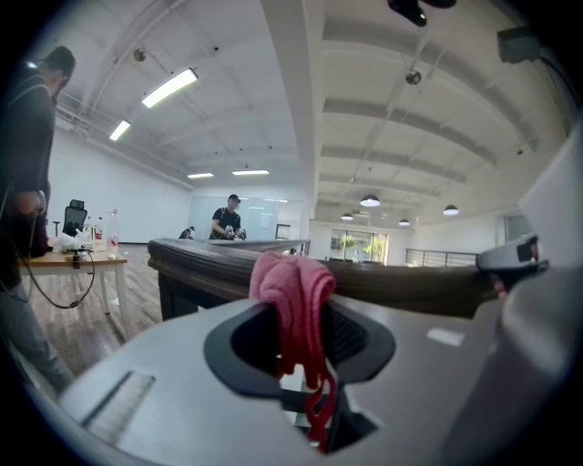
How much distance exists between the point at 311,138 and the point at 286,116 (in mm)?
1995

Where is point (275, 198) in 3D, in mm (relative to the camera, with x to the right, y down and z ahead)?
(-607, -1016, 4829)

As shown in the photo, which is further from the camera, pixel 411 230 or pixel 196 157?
pixel 411 230

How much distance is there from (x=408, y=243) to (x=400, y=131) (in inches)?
208.46

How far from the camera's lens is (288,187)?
4863 mm

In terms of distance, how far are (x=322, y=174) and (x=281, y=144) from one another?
203.0cm

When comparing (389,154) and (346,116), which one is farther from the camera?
(389,154)

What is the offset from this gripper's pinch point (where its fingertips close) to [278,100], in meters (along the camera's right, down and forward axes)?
(-0.294, -2.611, 2.061)

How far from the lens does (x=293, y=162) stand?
4.466 meters

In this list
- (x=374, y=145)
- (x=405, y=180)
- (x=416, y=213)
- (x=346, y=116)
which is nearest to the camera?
(x=346, y=116)

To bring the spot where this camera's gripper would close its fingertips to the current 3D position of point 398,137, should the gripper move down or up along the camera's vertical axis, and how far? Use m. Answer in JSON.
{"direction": "up", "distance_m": 2.286}

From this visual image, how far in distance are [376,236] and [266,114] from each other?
19.841ft

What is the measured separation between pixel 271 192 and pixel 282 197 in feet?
1.452

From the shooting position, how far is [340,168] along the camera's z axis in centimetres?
442.4

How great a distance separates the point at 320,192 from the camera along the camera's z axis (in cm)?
572.2

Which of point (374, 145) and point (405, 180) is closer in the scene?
point (374, 145)

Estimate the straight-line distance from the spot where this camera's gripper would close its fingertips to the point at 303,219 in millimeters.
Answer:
4639

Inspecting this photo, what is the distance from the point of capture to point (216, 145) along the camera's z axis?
360.3 cm

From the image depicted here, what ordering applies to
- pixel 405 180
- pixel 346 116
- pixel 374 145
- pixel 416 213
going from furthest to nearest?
1. pixel 416 213
2. pixel 405 180
3. pixel 374 145
4. pixel 346 116

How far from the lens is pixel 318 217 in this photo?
5.862 meters

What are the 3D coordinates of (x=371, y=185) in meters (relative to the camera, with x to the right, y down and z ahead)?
(2.947, -1.573, 4.609)

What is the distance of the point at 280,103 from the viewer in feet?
7.341

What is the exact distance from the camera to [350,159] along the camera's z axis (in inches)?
143.65

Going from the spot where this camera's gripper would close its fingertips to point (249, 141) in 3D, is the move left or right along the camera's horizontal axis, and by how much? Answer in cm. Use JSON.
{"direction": "left", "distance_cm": 127.9}

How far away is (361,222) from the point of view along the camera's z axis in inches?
223.39

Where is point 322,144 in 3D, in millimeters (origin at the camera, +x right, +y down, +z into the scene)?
(860, -2348, 3485)

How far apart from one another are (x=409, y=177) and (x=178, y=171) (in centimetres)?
838.0
